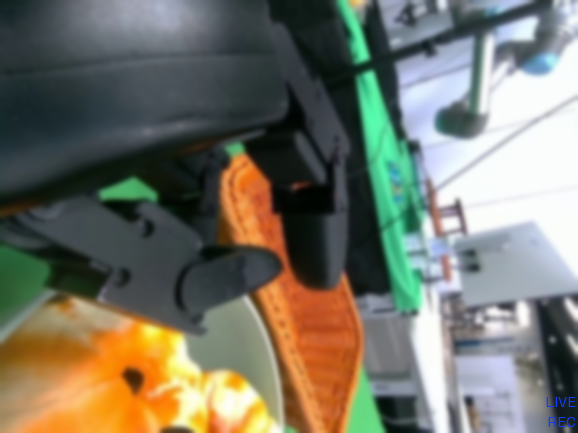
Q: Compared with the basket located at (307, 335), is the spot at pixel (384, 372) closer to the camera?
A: no
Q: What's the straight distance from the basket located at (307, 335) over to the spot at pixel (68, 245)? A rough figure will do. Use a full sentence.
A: A string stretched from the basket located at (307, 335) to the spot at pixel (68, 245) would measure 41 cm.
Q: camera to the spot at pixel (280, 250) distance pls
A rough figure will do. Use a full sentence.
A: The distance between the lens and the spot at pixel (280, 250) is 44 cm.
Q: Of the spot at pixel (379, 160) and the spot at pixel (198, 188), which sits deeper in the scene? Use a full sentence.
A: As for the spot at pixel (379, 160) and the spot at pixel (198, 188), the farther away is the spot at pixel (379, 160).
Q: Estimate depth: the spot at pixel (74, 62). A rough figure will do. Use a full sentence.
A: The spot at pixel (74, 62) sits 5 cm from the camera.
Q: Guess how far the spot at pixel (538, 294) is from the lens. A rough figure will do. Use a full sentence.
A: The distance between the lens and the spot at pixel (538, 294) is 112 cm.
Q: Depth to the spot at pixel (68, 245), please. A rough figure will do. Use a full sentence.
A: Along the camera's viewing axis, the spot at pixel (68, 245) is 7 cm out.
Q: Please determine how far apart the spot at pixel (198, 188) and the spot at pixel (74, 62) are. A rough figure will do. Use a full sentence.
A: Going straight from the spot at pixel (198, 188) to the spot at pixel (74, 62) covers 8 cm.
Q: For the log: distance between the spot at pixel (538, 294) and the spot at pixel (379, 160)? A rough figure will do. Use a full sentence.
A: The real-world distance between the spot at pixel (538, 294) and the spot at pixel (379, 160) is approximately 72 cm.
